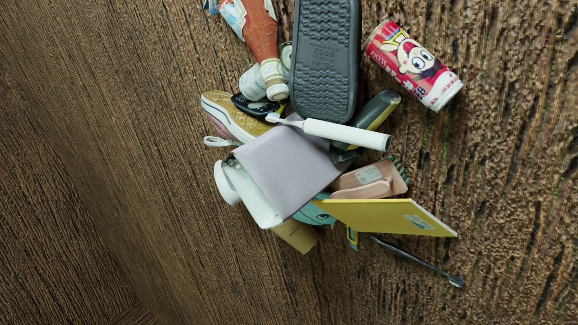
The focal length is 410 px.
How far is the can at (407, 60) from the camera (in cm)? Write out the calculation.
Opposite edges: (373, 30), (451, 98)
Physical size across the view ~ 13.7 cm
Size in the image = sqrt((451 - 373)**2 + (98 - 30)**2) = 103 px
Distance from the camera = focal length * physical size / size in the image = 410 * 13.7 / 103 = 54.5 cm
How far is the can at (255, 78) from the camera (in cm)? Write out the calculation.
Opposite edges: (240, 90), (292, 49)
Physical size across the view ~ 12.0 cm
Size in the image = sqrt((292 - 240)**2 + (90 - 49)**2) = 66 px
Distance from the camera = focal length * physical size / size in the image = 410 * 12.0 / 66 = 74.5 cm
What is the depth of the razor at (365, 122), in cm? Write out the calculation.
Opposite edges: (396, 91), (333, 162)
Physical size across the view ~ 15.3 cm
Size in the image = sqrt((396 - 333)**2 + (162 - 91)**2) = 95 px
Distance from the camera = focal length * physical size / size in the image = 410 * 15.3 / 95 = 66.0 cm
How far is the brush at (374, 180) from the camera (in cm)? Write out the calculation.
Opposite edges: (329, 197), (404, 169)
Physical size across the view ~ 13.7 cm
Size in the image = sqrt((404 - 329)**2 + (197 - 169)**2) = 80 px
Distance from the camera = focal length * physical size / size in the image = 410 * 13.7 / 80 = 70.2 cm
